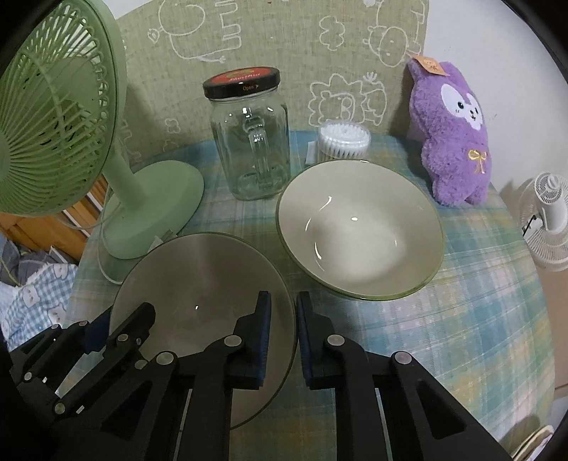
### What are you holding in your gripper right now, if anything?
Nothing that can be seen.

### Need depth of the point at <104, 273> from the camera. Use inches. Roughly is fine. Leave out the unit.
8

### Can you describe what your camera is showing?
A black gripper is over a pastel plaid cloth with two pale round dishes, a glass jar with a dark lid, a purple plush toy, a green fan and a white fan around it.

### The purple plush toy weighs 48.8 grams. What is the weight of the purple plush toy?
The purple plush toy weighs 48.8 grams.

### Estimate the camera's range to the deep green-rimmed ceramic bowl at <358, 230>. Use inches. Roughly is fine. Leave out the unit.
7

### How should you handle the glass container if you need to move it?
Grip it gently and keep it upright.

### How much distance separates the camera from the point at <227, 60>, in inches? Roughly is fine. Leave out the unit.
8

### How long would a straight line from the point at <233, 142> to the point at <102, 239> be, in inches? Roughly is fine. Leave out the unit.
9

